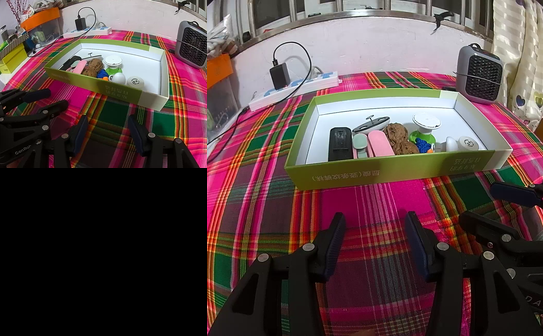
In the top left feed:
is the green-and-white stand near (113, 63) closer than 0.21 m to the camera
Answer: yes
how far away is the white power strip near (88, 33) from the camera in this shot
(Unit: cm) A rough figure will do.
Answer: 40
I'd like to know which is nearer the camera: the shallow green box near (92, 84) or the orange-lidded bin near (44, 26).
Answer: shallow green box
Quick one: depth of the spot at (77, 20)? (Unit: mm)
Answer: 386
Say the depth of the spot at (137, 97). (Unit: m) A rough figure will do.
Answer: 0.12
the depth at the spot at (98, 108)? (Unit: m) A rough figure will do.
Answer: 0.14
